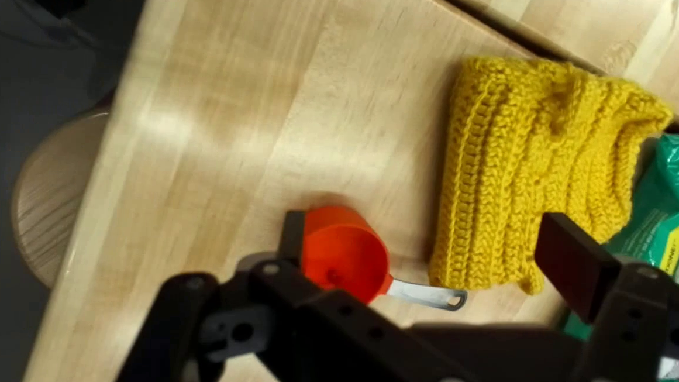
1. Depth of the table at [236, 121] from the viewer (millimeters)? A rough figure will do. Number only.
281
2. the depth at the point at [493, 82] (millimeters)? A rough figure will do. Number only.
262
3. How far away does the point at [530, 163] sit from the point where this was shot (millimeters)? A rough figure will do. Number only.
279
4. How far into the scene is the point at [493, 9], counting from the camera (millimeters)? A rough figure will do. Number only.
290
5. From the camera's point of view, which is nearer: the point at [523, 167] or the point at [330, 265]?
point at [523, 167]
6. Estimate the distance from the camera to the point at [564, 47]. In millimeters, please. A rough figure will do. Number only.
309
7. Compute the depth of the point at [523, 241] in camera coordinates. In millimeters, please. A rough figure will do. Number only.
306
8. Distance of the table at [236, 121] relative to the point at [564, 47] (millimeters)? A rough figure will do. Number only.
241
